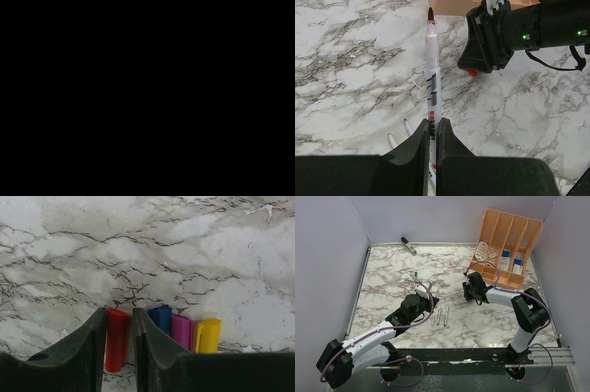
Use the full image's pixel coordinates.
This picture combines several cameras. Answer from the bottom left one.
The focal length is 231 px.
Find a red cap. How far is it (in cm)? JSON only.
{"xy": [116, 338], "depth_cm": 14.8}
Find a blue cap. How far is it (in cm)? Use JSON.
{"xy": [161, 318], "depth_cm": 14.2}
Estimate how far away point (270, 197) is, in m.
0.135
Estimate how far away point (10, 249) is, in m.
0.152
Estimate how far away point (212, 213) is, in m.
0.139
